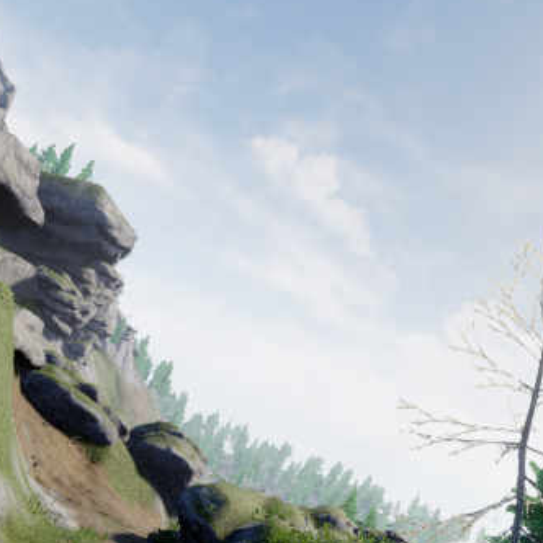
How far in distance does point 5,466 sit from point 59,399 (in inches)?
669

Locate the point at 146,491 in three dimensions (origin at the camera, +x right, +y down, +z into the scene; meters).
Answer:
(-8.39, 14.85, 33.23)

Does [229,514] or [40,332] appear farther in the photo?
[40,332]

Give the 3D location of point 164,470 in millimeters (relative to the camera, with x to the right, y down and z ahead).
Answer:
(-7621, 14271, 35511)

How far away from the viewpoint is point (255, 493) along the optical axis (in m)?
24.7

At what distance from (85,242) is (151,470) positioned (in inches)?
2008

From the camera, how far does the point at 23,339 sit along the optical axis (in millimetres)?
24157

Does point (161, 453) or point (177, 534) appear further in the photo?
point (161, 453)

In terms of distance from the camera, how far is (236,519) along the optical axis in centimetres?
1925

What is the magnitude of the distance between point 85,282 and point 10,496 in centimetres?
6943

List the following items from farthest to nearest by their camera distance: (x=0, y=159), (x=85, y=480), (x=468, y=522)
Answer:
(x=0, y=159), (x=85, y=480), (x=468, y=522)

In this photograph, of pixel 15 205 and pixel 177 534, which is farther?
pixel 15 205

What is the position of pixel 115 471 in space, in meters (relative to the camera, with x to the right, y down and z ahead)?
(-9.84, 12.74, 31.53)

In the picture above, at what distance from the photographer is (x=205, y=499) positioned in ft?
64.2

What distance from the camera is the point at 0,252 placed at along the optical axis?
6494 cm

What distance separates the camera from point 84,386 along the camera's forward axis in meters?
34.6

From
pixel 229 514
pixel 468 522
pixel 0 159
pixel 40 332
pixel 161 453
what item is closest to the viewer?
pixel 468 522

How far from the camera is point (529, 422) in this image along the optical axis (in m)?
6.90

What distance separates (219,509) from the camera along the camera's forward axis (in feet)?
63.0

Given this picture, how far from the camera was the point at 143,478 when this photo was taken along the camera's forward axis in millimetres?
33673

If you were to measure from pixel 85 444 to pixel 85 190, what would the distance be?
5595cm

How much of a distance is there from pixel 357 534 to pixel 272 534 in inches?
552

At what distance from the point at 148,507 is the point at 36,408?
31.2ft
